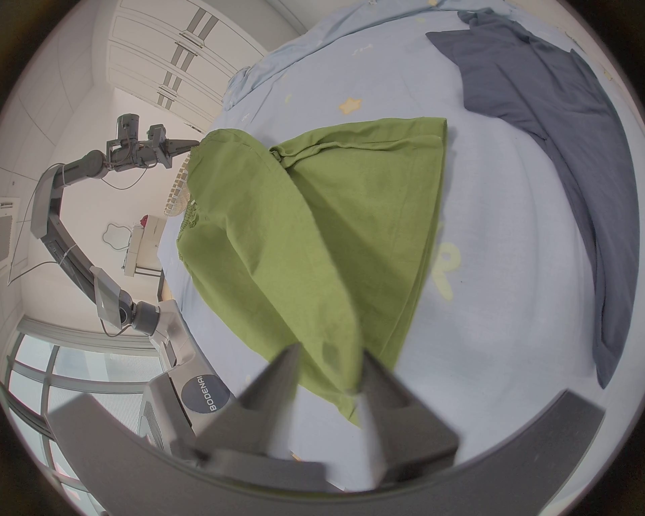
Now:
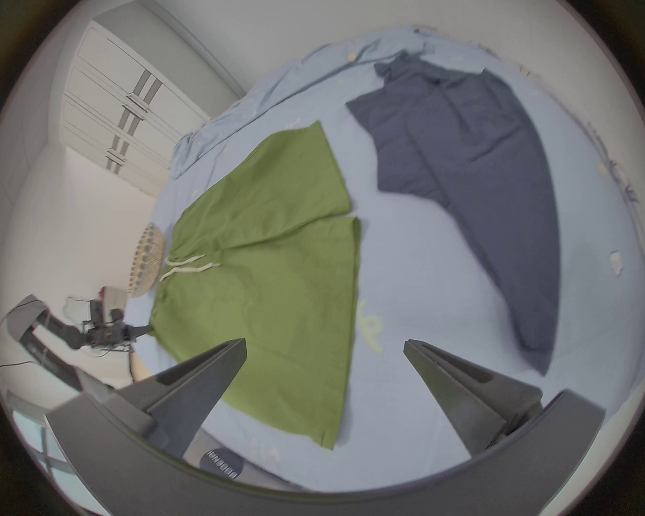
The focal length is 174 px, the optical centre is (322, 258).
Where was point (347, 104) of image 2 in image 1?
[428, 34]
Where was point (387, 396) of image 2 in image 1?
[436, 362]
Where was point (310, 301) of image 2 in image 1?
[362, 210]
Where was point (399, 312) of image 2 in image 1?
[483, 246]
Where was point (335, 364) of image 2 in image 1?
[378, 299]
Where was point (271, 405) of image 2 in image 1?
[280, 336]
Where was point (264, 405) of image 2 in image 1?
[271, 334]
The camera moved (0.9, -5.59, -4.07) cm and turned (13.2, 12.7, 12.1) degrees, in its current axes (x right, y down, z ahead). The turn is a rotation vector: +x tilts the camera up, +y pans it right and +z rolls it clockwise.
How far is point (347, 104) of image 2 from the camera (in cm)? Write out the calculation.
In image 1: (428, 34)
Lens distortion: too large to triangulate
Depth by eye ≈ 29.2 cm
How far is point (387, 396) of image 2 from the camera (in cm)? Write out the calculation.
In image 1: (436, 362)
Lens distortion: too large to triangulate
Depth by eye ≈ 13.2 cm
